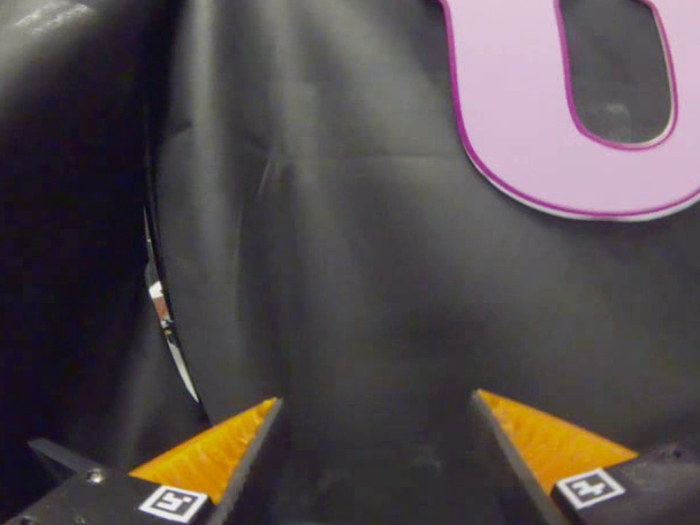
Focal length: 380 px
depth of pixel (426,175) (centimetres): 31.9
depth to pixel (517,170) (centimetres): 29.2
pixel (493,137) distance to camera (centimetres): 29.2
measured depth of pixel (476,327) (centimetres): 33.0
